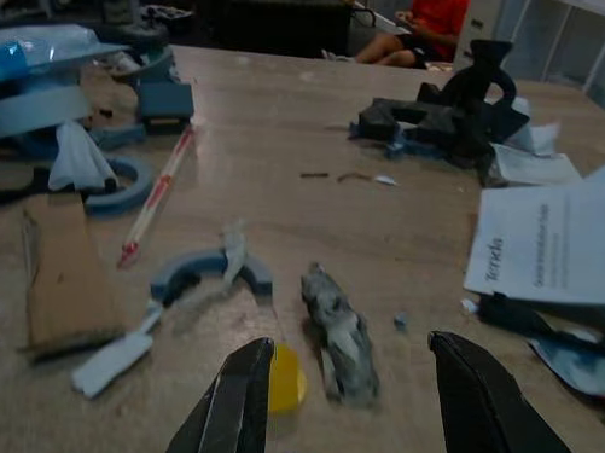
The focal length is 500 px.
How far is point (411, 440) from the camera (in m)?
0.22
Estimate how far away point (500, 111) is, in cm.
43.7
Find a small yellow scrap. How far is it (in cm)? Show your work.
Position in the image: (285, 376)
Opposite edges: (286, 414), (289, 347)
Span in pixels = sqrt((289 - 286)^2 + (414 - 347)^2) = 67 px
Actual span ≈ 3.0 cm
Distance from the camera = focal length * actual span / span in pixels = 500 * 3.0 / 67 = 22.4 cm
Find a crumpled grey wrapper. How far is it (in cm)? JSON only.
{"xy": [337, 329], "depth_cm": 24.6}
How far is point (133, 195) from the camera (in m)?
0.34
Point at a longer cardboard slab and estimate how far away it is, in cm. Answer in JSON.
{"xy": [64, 273], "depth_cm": 27.9}
